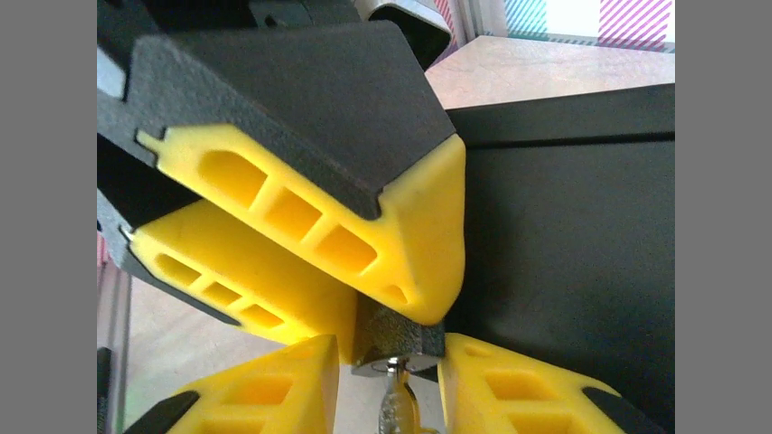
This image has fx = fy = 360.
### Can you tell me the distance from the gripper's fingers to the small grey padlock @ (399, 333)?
Roughly 0.013 m.

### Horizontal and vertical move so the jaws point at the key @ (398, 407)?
0.002 m right and 0.004 m down in the gripper's frame.

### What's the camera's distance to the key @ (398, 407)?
That's 0.083 m.

